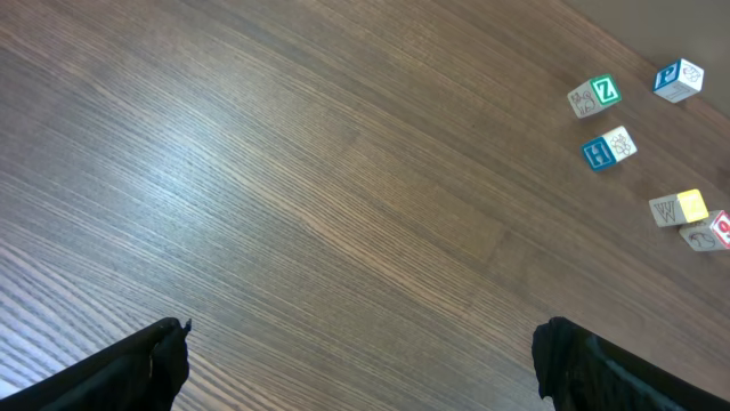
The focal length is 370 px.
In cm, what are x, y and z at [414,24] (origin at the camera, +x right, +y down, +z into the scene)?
(4.9, -18.6, 37.9)

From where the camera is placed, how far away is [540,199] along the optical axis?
0.363 meters

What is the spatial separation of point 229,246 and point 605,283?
350mm

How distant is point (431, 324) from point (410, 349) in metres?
0.028

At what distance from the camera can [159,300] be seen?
0.900 feet

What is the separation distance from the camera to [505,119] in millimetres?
376

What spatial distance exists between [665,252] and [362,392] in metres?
0.342

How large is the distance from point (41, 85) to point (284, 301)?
0.845ft

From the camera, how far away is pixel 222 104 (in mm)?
318

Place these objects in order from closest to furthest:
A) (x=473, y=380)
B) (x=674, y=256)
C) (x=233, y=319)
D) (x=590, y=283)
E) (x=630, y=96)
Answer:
(x=233, y=319) < (x=473, y=380) < (x=590, y=283) < (x=674, y=256) < (x=630, y=96)

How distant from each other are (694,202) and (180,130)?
488mm

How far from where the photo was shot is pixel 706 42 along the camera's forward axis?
0.395 metres

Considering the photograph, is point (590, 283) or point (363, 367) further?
point (590, 283)

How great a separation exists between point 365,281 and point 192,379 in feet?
0.484

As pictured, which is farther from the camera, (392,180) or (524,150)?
(524,150)

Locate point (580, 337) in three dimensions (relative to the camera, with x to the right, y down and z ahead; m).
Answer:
(0.047, 0.029, 0.081)

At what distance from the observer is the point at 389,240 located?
32.2cm

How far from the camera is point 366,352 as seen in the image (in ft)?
0.976

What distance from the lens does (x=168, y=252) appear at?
28.3 centimetres

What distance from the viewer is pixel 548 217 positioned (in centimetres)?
36.1

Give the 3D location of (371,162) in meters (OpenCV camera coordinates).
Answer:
(0.004, -0.039, 0.334)

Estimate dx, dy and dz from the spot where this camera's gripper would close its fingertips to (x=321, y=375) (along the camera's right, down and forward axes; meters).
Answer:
(-0.034, 0.097, 0.191)

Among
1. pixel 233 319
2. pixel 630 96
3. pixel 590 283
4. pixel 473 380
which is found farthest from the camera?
pixel 630 96

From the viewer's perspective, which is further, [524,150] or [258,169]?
[524,150]

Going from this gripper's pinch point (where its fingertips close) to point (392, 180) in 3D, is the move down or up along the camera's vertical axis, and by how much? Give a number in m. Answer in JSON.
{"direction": "up", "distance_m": 0.057}

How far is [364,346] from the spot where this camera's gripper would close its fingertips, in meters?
0.217

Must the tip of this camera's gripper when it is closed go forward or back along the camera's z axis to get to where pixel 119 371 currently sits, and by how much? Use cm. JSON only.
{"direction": "back", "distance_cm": 2.4}
